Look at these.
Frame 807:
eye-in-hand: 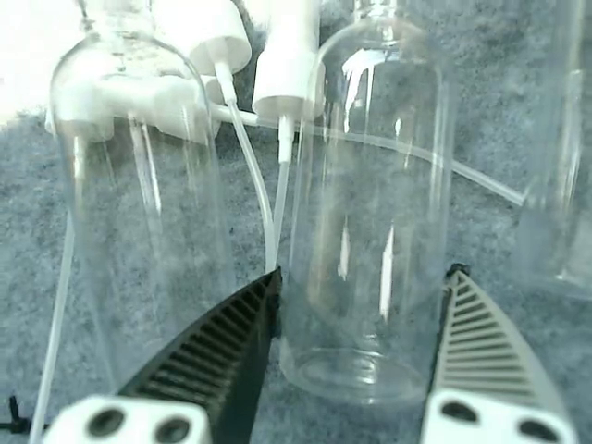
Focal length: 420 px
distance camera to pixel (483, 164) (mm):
132
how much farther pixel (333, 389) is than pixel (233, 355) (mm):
29
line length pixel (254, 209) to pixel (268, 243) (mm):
13
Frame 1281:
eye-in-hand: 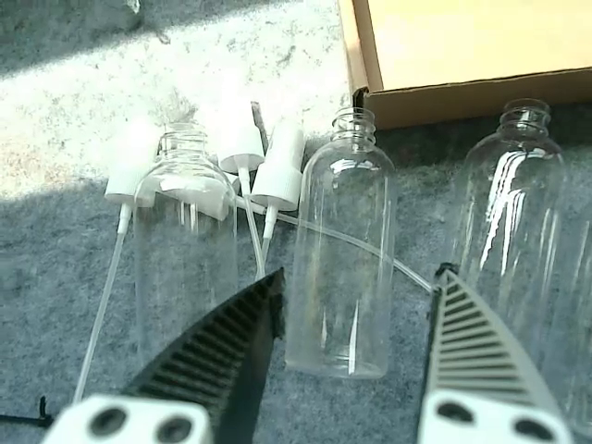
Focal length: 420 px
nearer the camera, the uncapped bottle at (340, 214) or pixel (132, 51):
uncapped bottle at (340, 214)
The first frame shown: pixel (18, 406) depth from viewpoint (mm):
164
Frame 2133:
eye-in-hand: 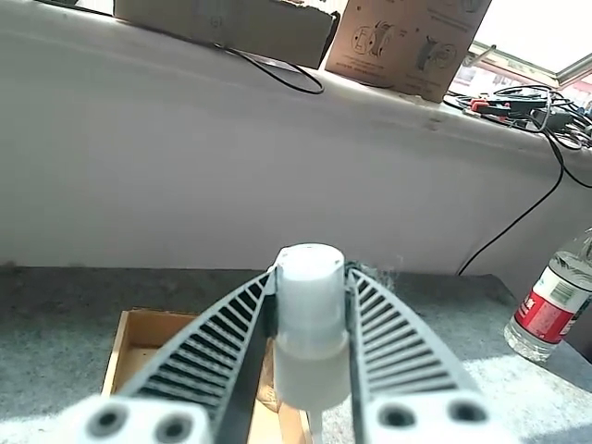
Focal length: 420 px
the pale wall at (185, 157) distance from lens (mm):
450
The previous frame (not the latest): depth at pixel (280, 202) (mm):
194
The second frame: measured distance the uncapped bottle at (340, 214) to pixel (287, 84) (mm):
77
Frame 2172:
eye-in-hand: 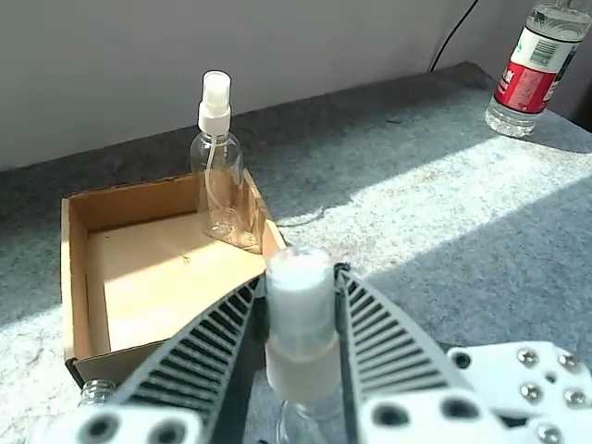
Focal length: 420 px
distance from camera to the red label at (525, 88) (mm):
507
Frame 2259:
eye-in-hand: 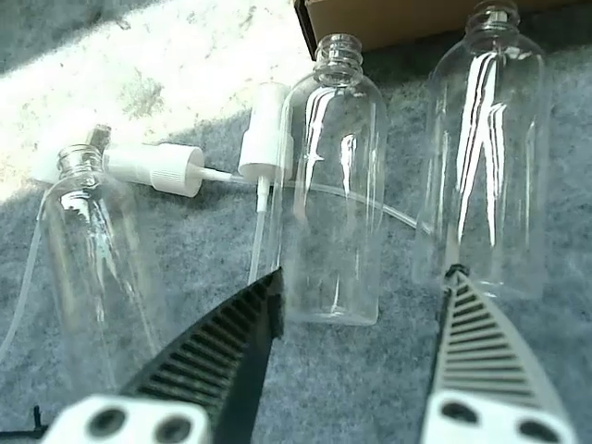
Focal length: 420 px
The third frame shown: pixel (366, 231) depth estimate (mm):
611
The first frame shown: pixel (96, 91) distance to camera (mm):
148
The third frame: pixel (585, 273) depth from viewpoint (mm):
524
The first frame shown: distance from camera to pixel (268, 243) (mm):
145
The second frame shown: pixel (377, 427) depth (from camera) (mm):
184
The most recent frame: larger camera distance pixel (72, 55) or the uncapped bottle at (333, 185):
pixel (72, 55)
